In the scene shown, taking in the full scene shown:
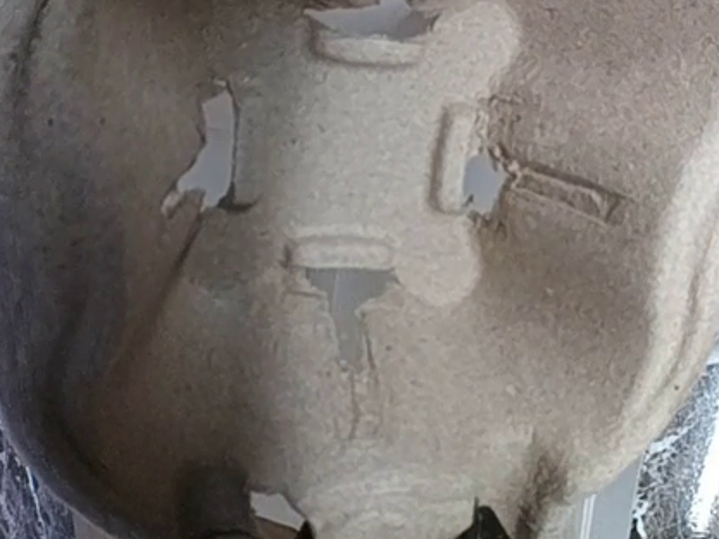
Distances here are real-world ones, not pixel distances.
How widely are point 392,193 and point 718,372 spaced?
0.28 metres

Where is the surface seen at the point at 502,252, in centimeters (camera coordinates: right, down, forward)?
(2.4, -0.3, 9.7)

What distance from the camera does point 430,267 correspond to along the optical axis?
10.2 centimetres

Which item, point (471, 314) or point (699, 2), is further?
point (471, 314)

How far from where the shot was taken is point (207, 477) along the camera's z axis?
8.8 centimetres

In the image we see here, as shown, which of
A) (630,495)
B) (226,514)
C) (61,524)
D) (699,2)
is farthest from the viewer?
(61,524)

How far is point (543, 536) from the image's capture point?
0.288ft

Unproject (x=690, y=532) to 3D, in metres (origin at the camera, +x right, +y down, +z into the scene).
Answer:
(0.195, 0.163, 0.294)

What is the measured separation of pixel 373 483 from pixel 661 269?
0.168ft

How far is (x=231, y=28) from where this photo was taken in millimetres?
82

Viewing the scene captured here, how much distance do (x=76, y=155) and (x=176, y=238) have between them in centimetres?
2.8

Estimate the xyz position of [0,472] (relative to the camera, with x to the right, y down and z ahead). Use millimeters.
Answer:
(-367, 214, 509)

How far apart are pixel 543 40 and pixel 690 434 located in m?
0.30

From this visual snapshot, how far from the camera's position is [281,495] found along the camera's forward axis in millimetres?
86

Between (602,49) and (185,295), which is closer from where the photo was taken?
(602,49)

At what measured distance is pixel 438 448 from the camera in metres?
0.09

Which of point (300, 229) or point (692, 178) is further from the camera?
point (300, 229)

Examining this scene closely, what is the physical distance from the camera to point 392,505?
0.08 meters

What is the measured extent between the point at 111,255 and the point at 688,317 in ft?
0.27

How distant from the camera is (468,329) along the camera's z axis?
0.329 feet

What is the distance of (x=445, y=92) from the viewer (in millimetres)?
90

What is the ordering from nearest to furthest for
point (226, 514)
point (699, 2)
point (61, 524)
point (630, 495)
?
point (699, 2)
point (226, 514)
point (630, 495)
point (61, 524)
